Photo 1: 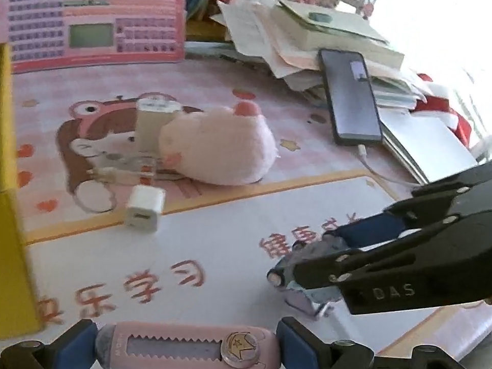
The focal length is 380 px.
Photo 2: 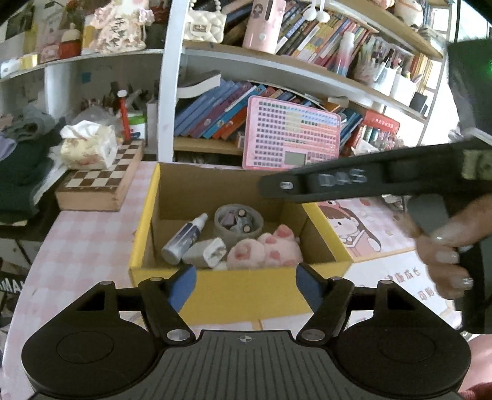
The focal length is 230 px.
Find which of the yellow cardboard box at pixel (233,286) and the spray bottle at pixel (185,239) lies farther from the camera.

The spray bottle.

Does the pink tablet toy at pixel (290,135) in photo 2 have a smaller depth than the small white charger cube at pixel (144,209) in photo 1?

No.

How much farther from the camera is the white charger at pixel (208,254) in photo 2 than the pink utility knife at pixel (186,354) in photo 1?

17.2 centimeters.

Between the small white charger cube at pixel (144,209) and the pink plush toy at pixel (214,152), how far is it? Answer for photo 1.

8.4 centimeters.

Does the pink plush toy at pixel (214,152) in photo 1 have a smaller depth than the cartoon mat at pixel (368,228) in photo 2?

Yes.

